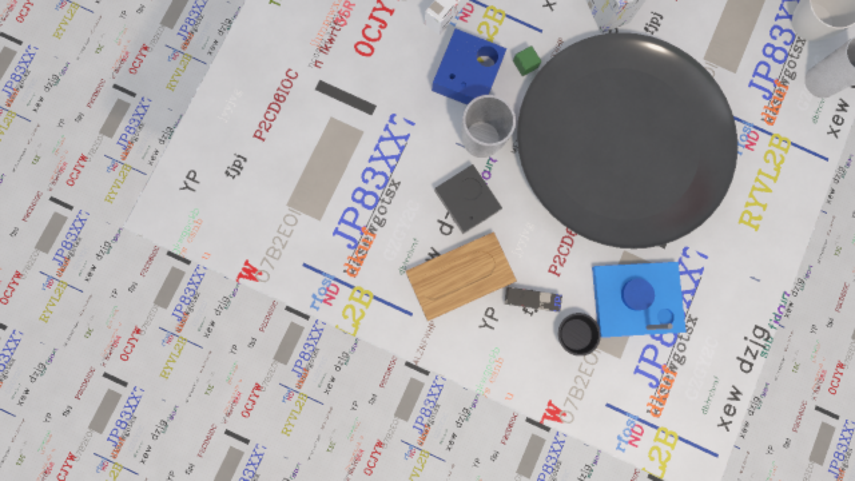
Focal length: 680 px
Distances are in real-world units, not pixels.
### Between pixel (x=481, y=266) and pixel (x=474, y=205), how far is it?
2.9 inches.

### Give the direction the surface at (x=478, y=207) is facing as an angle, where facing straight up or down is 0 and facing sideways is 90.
1 degree.

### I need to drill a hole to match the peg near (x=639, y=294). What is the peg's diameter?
1.5 inches.

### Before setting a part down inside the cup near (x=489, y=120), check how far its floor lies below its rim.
2.8 inches.

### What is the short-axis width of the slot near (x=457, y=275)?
1.3 inches.

